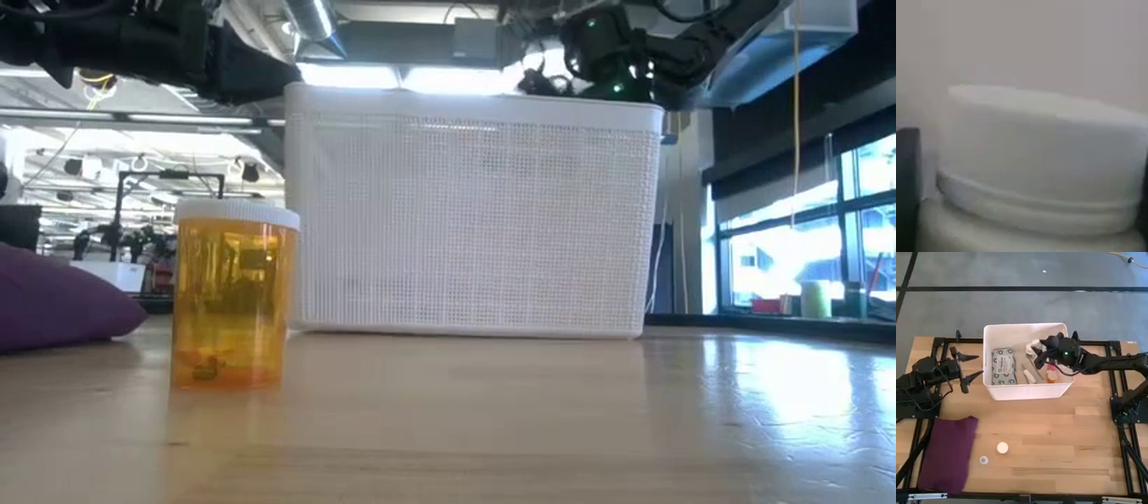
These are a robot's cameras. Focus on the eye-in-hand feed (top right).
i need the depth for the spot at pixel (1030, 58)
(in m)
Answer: About 0.273 metres.
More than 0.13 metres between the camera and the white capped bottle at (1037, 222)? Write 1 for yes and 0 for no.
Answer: 0
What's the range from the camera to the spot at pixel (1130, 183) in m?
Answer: About 0.090 metres.
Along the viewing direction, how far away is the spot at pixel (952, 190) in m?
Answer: About 0.090 metres.
